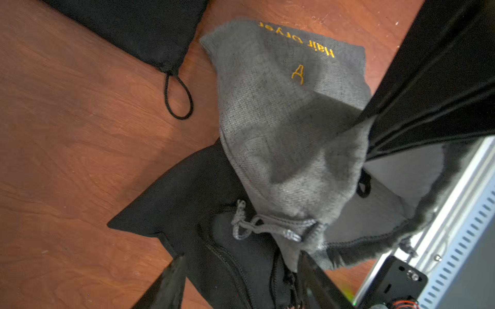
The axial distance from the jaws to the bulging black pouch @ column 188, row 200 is 11.1 cm.
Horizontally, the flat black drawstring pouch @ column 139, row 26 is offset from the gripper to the left.
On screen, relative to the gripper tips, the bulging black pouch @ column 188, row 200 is higher.
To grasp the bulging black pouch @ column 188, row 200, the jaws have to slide left.
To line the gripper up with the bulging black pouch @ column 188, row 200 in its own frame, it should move 7.0 cm left and 5.4 cm down.
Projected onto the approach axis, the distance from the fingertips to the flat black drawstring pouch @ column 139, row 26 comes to 18.4 cm.
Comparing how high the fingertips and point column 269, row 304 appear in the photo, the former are higher.
